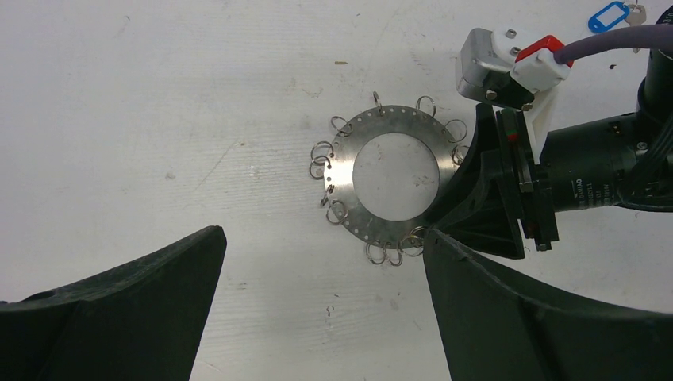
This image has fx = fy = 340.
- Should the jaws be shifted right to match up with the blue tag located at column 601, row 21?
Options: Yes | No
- Yes
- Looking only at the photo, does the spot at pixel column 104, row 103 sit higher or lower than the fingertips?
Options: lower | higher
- higher
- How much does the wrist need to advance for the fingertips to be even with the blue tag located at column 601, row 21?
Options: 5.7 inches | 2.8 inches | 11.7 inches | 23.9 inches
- 11.7 inches
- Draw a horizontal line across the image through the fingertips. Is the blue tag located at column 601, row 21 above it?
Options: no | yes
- yes
